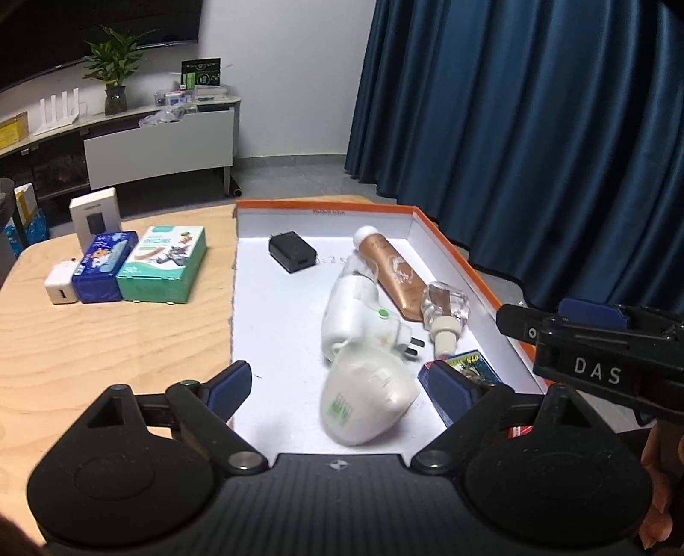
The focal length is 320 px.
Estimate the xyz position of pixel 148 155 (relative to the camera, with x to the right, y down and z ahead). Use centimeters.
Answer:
(-71.7, -50.9, 94.7)

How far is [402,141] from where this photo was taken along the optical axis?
1.395m

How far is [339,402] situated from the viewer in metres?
0.173

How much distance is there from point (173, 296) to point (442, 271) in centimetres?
28.2

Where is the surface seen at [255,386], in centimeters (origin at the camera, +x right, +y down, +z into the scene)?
(-6.2, 6.8, 21.9)

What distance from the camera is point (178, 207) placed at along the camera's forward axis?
1.208 m

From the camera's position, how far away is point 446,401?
0.117 metres

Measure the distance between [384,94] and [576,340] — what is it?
5.355 feet

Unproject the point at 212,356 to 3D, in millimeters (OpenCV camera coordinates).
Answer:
(-102, 50, 235)

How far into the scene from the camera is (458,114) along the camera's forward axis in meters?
1.096

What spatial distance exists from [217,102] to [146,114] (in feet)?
0.970

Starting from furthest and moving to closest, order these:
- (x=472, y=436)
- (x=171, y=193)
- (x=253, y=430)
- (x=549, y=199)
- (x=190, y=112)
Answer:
(x=171, y=193) > (x=190, y=112) > (x=549, y=199) > (x=253, y=430) > (x=472, y=436)

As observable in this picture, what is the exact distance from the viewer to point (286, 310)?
0.937 feet

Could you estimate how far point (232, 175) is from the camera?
5.045 ft

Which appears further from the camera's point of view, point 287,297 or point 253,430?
point 287,297

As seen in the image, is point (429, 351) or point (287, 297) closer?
point (429, 351)

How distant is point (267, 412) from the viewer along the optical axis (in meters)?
0.204

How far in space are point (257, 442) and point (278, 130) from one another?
1.738 metres

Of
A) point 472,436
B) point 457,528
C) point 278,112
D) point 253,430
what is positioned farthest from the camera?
point 278,112

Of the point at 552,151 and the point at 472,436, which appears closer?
the point at 472,436

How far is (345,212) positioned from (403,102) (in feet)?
4.026

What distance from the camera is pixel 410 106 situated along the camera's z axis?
4.208ft

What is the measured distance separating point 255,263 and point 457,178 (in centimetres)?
110.7
